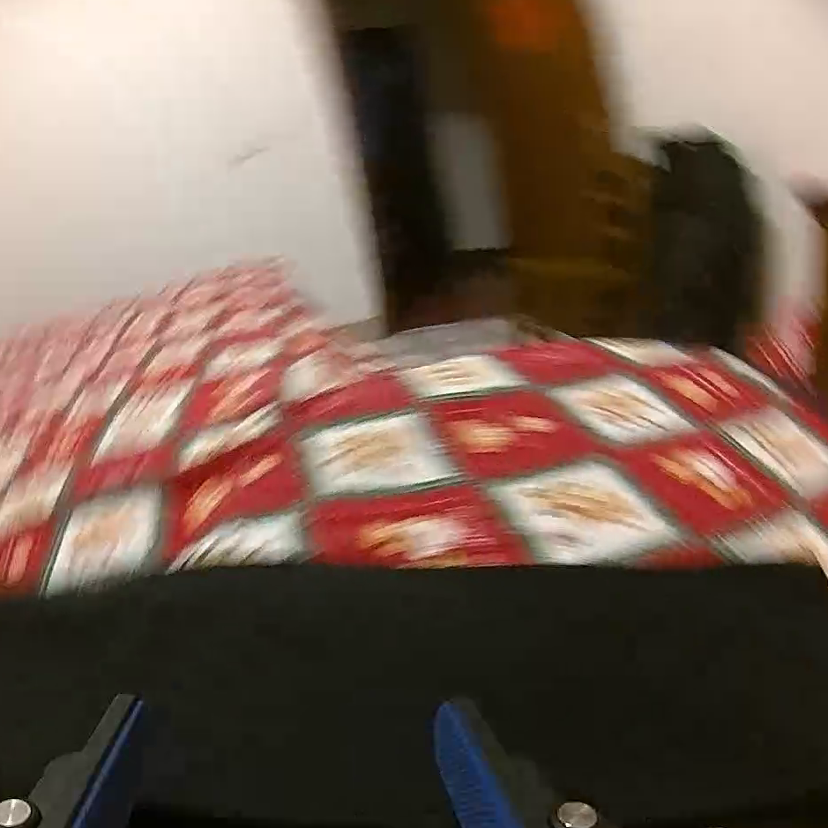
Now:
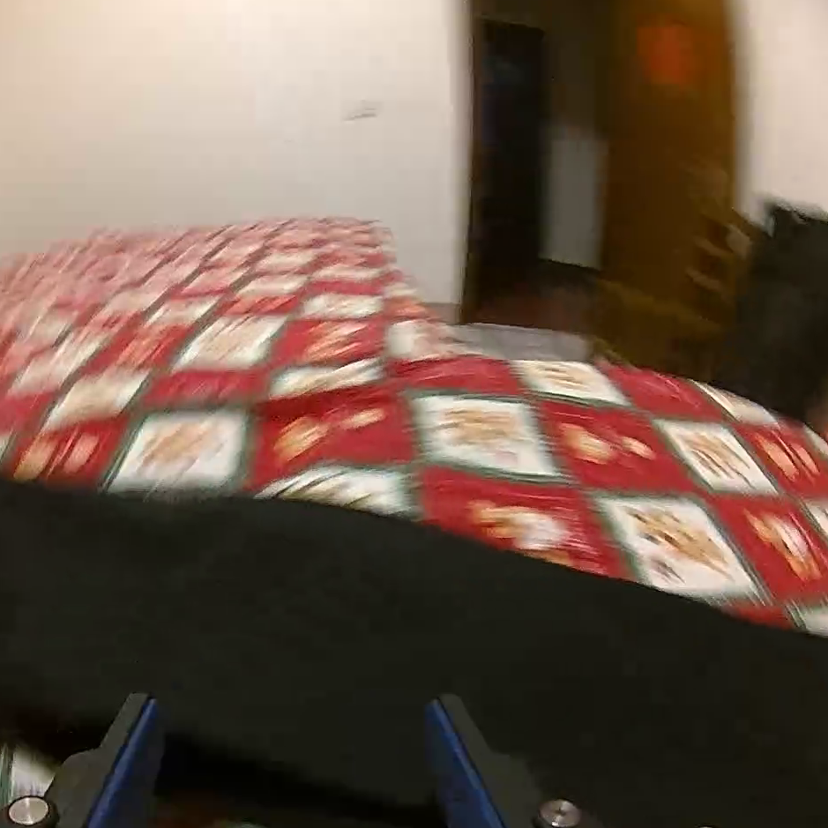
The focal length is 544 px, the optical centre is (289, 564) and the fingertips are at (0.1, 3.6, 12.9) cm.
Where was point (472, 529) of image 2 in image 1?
[361, 554]
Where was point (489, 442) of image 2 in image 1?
[383, 460]
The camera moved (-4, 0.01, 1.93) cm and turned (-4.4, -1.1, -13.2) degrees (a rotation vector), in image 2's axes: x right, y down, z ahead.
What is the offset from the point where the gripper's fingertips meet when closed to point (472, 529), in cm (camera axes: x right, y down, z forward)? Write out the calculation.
Match in image 1: (361, 554)
Lens distortion: too large to triangulate
Depth ≈ 24.0 cm
Right of the camera ≈ 8.4 cm
Down from the camera ≈ -1.6 cm
Offset = (right, down, depth) − fingertips = (8.4, -1.6, 24.0) − (0.1, 3.6, 12.9) = (8.3, -5.2, 11.1) cm
Is that point where the fingertips would close? no
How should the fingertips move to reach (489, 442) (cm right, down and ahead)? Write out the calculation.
Match in image 1: (383, 460)
Lens distortion: too large to triangulate
Depth ≈ 29.9 cm
Right of the camera ≈ 11.8 cm
Down from the camera ≈ -7.2 cm
Offset = (right, down, depth) − fingertips = (11.8, -7.2, 29.9) − (0.1, 3.6, 12.9) = (11.7, -10.8, 17.0) cm
Is that point where the fingertips would close? no
